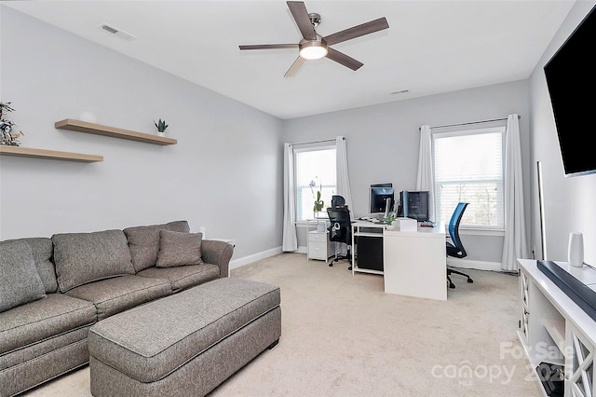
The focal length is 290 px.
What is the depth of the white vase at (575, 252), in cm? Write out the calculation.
Edges: (575, 232), (575, 267)
Real size ~ 23.5 cm
Size in pixels = 267 - 232 = 35 px
Distance from the camera = focal length * real size / size in pixels = 290 * 23.5 / 35 = 194.7 cm
